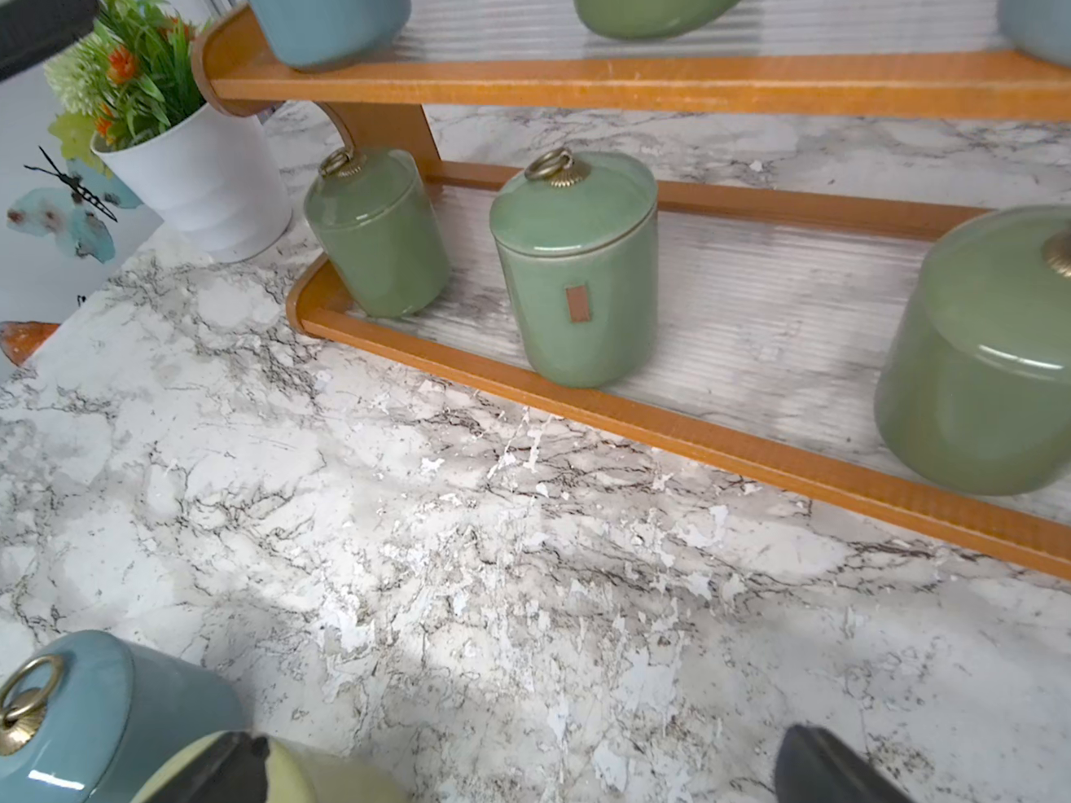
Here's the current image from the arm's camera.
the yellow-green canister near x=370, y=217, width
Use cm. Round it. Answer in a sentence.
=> The physical width of the yellow-green canister near x=370, y=217 comes out to 7 cm.
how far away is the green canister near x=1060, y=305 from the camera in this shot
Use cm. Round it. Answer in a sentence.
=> The camera is separated from the green canister near x=1060, y=305 by 17 cm.
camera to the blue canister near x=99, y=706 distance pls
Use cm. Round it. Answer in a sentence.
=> The blue canister near x=99, y=706 is at a depth of 21 cm.
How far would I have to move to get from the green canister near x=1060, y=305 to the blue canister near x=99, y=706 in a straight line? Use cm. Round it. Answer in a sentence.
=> The green canister near x=1060, y=305 and the blue canister near x=99, y=706 are 36 cm apart.
